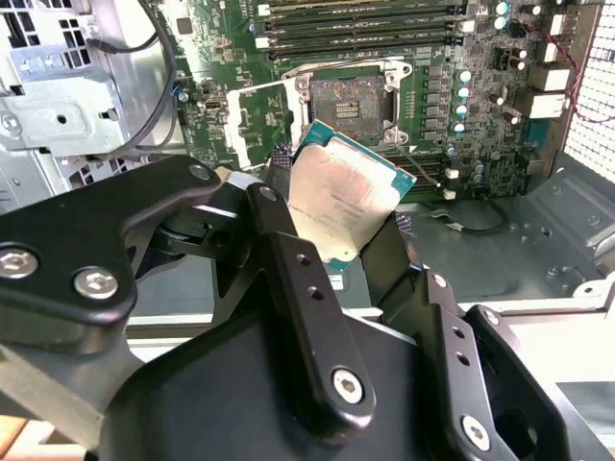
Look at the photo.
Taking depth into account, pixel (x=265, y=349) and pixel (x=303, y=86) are 26.8 centimetres apart.
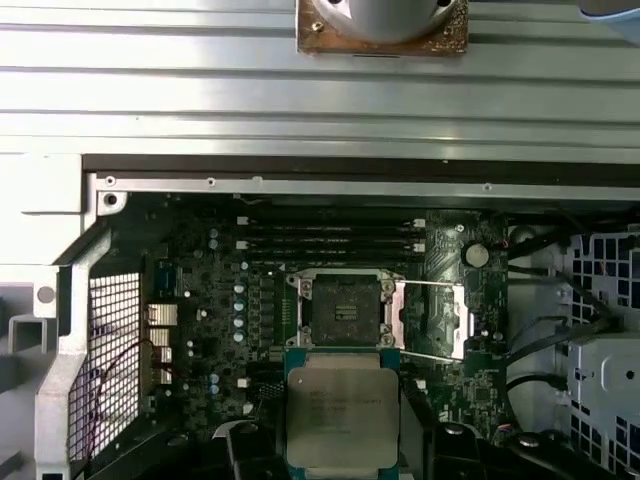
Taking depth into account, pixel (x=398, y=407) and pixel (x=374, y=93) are 30.2 centimetres apart.
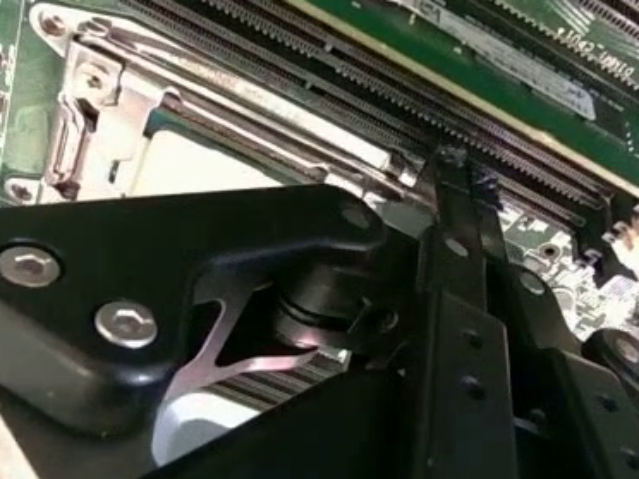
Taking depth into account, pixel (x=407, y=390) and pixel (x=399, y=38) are 5.6 centimetres apart.
